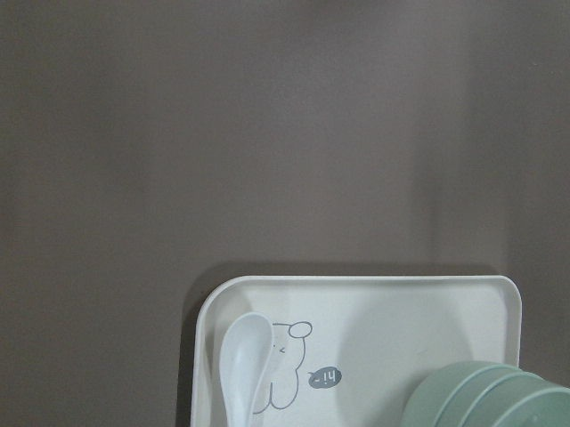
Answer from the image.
Estimate how far from the lens the spot at pixel (x=356, y=318) is. Use inches. About 12.8 inches
depth of the spot at pixel (x=550, y=378)
Use inches. About 16.9 inches
Which is more close to camera, the spot at pixel (x=163, y=176) or the spot at pixel (x=344, y=25)? The spot at pixel (x=163, y=176)
Please tell me the depth of the spot at pixel (x=99, y=213) as seen from the camera. Use inches. About 9.8 inches
